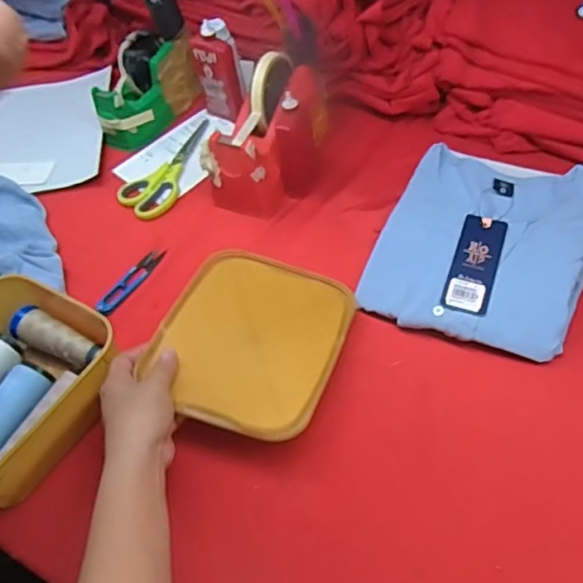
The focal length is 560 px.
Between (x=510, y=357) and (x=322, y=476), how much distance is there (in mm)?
218

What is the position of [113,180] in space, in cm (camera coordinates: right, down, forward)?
(-22.8, -13.4, 80.8)

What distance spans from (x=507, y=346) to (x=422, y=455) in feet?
0.444

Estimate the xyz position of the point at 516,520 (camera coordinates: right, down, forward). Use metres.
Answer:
(0.206, 0.211, 0.467)

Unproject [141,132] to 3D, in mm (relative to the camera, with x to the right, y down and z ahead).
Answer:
(-193, -200, 819)

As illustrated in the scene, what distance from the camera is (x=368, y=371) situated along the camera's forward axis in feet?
1.811

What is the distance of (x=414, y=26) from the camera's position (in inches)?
28.31

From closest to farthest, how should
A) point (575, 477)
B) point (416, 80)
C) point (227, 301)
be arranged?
1. point (575, 477)
2. point (227, 301)
3. point (416, 80)

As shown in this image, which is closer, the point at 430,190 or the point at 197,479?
the point at 197,479

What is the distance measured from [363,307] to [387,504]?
0.664 ft

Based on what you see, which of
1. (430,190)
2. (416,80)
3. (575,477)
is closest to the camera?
(575,477)

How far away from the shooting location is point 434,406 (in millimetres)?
533

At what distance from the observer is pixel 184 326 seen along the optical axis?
1.787 feet

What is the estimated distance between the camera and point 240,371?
0.528 metres

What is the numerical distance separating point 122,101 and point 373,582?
0.659 metres

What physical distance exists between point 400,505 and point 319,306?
212 millimetres

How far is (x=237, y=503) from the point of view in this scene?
1.581 feet

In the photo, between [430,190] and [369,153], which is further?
[369,153]

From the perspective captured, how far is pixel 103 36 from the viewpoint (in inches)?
38.30

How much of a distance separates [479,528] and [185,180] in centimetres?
54.4

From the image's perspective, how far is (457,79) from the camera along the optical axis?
72.3cm

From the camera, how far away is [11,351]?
1.944 ft
